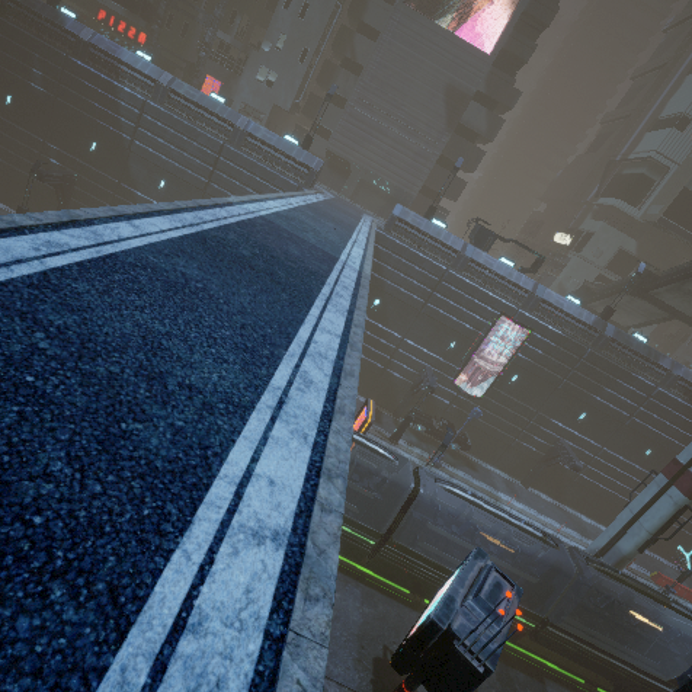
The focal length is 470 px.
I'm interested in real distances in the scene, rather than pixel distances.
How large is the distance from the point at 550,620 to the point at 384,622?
296 inches

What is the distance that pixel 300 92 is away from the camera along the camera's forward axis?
4322 centimetres

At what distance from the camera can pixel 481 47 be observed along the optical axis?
55.2m

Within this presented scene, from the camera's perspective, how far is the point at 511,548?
2036 cm

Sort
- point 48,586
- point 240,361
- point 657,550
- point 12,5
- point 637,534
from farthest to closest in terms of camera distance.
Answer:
point 657,550, point 12,5, point 637,534, point 240,361, point 48,586

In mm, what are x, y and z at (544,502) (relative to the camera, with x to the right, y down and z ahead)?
(15735, 12519, 37949)

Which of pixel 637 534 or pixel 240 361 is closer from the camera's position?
pixel 240 361

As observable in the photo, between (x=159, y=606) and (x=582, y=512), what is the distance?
145 feet

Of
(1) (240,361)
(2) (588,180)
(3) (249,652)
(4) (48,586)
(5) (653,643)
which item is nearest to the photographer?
(4) (48,586)

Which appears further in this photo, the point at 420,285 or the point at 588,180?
the point at 588,180

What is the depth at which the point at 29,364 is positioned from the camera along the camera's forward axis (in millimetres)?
3617

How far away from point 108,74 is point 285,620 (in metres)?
38.5

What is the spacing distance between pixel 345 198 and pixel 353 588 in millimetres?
32264

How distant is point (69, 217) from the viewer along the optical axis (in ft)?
21.4

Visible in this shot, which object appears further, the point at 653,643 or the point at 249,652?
the point at 653,643

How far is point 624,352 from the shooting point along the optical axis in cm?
3563

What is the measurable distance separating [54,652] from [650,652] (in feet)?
99.6

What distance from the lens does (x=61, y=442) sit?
3.13 meters

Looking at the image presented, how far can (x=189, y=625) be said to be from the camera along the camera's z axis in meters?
2.52

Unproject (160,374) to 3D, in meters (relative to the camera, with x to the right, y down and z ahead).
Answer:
(-1.81, 0.28, 4.42)

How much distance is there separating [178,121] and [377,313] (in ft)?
63.7

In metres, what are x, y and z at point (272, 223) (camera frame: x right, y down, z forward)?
(-2.29, -3.76, 14.20)

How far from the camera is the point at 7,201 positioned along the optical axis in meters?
34.4
